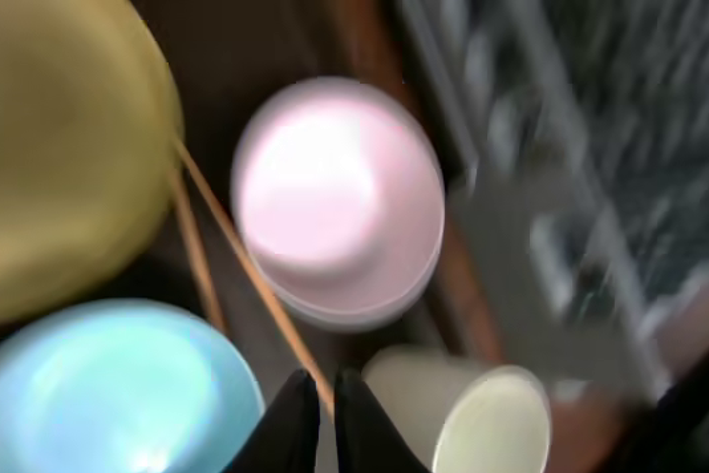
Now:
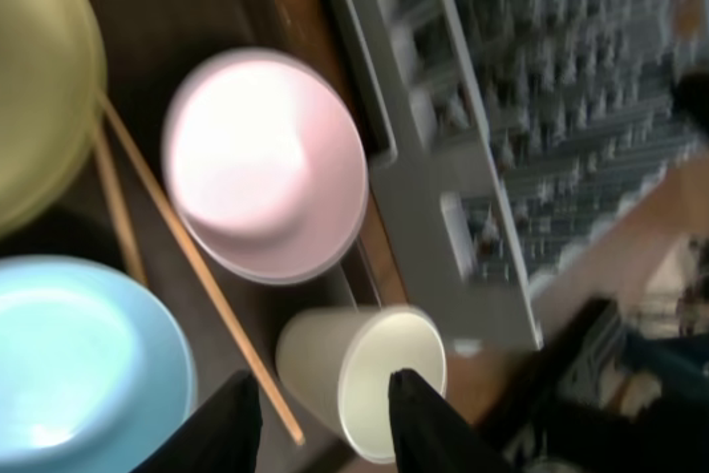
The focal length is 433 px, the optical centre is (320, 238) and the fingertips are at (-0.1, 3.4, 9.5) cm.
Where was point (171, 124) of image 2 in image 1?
[242, 163]
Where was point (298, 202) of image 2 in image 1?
[372, 239]
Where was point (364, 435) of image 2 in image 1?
out of view
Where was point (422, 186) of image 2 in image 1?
[508, 213]
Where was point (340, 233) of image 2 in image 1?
[417, 269]
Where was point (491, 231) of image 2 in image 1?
[593, 258]
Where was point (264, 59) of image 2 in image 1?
[332, 90]
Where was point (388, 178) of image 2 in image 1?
[469, 206]
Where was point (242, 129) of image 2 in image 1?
[313, 164]
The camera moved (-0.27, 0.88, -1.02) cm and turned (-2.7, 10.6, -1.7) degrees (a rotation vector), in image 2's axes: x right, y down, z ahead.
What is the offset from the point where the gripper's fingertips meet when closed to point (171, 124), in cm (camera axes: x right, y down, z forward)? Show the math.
Same point in image 1: (242, 163)
Lens distortion: small
With the camera's turn undone = (242, 163) rotated by (2.7, -10.6, 1.7) degrees = (157, 134)
Disparity in x = 157 − 171 = -14 px
Pixels from centre = 157 − 320 = -163 px
Depth = (focal length × move right − pixels from centre × move ahead) / disparity = (433 × (-0.27) − (-163) × (-1.02)) / (-14) = (-116.91 − 166.26) / (-14) = -283.17 / (-14) = 20.2 cm
Right of the camera = (x − centre x) × depth / focal length = (171 − 320) × 20.2 / 433 = -7.0 cm
Down from the camera = (y − centre y) × depth / focal length = (124 − 238) × 20.2 / 433 = -5.3 cm
Offset = (right, down, depth) − fingertips = (-7.0, -5.3, 20.2) − (-0.1, 3.4, 9.5) = (-6.9, -8.7, 10.7) cm
Between the fingers? no
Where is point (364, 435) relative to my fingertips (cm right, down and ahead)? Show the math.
Same point in image 1: out of view, so can't triangulate
Estimated depth ≈ 21.4 cm
Right of the camera = (x − centre x) × depth / focal length = (364 − 320) × 21.4 / 433 = 2.2 cm
Down from the camera = (y − centre y) × depth / focal length = (435 − 238) × 21.4 / 433 = 9.7 cm
Offset = (right, down, depth) − fingertips = (2.2, 9.7, 21.4) − (-0.1, 3.4, 9.5) = (2.3, 6.3, 11.9) cm
Between the fingers? no
